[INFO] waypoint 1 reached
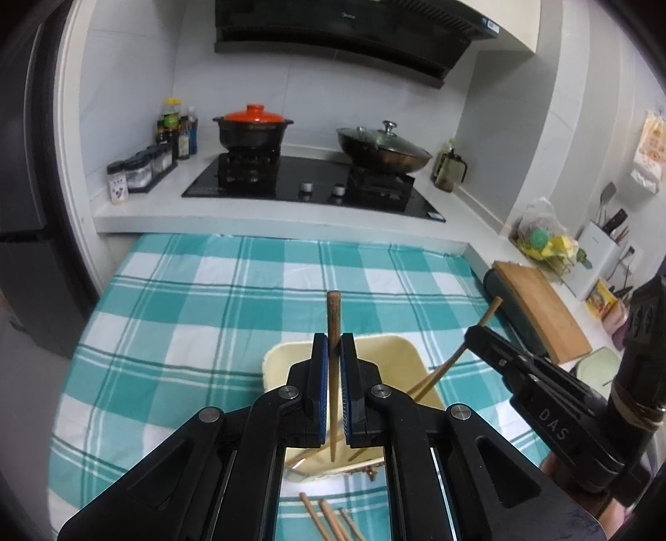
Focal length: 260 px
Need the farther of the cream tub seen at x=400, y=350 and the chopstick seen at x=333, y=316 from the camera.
cream tub

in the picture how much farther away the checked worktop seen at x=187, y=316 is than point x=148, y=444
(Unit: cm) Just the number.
16.3

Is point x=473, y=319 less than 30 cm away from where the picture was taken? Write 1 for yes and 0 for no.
0

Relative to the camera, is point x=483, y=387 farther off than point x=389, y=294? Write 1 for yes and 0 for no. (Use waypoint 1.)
0

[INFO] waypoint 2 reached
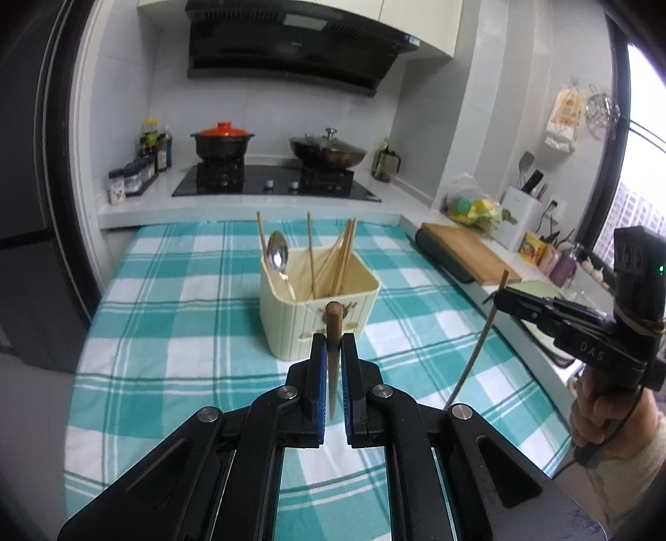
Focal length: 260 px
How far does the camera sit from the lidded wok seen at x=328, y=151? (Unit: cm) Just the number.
82.6

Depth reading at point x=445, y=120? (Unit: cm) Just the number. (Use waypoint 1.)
91.1

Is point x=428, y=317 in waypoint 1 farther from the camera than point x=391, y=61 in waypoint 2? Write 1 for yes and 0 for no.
0

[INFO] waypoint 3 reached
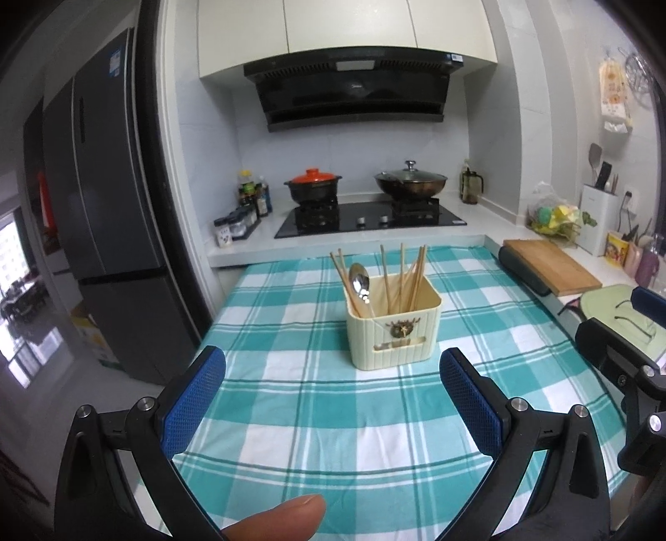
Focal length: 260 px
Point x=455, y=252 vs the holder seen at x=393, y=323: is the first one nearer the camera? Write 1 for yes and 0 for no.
0

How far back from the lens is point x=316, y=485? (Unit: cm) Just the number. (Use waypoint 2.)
22.8

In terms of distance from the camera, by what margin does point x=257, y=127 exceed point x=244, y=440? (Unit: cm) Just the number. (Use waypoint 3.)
81.1

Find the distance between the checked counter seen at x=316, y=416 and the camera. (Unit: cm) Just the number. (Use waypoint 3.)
36.3

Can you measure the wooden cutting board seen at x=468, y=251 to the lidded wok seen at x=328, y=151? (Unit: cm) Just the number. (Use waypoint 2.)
56.7

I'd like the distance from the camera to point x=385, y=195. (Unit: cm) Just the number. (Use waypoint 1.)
75.1

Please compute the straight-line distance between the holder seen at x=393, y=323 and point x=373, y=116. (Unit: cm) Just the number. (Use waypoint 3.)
105.7

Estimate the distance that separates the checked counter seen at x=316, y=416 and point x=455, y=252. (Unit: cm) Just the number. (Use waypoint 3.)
68.3

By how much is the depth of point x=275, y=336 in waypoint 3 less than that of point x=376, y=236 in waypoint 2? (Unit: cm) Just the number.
25.4

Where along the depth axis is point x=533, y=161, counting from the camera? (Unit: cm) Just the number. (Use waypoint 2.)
76.2

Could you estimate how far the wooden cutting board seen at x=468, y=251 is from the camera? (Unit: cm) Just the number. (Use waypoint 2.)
66.8

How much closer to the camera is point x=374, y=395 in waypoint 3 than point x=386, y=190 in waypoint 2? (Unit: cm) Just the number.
72.3

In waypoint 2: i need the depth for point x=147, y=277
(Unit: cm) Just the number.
44.9

